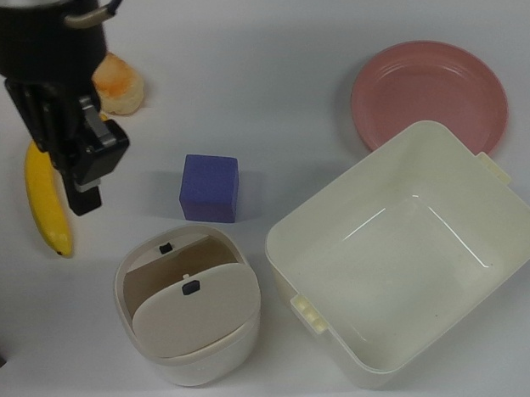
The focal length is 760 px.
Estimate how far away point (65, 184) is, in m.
0.559
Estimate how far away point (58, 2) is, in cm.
45.1
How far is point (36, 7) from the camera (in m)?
0.446
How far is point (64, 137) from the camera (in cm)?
51.5
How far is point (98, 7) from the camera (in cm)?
47.5
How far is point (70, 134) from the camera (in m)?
0.507
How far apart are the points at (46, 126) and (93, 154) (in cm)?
5.3
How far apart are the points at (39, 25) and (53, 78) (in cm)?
3.6
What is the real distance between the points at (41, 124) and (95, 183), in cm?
5.9
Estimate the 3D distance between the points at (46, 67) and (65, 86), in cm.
1.8
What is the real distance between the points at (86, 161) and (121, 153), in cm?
2.3
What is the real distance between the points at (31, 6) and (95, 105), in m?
0.075
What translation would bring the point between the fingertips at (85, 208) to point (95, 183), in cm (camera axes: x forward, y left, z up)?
-2.4, -1.4, 1.8
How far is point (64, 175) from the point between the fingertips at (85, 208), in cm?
4.3
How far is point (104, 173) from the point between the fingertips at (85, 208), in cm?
5.8
